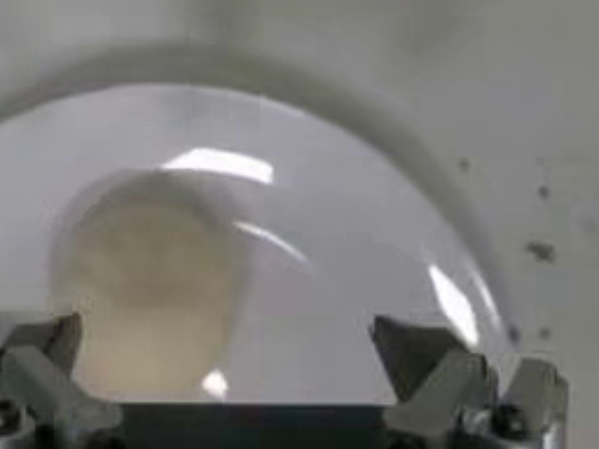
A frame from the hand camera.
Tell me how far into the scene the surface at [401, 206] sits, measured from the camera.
13.9 inches

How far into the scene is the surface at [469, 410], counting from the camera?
6.7 inches

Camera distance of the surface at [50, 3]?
12.8 inches

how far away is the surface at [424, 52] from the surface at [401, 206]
3.3 inches

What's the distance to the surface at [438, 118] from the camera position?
15.1 inches

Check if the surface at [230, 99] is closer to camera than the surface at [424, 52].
yes

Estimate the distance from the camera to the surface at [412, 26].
14.9 inches

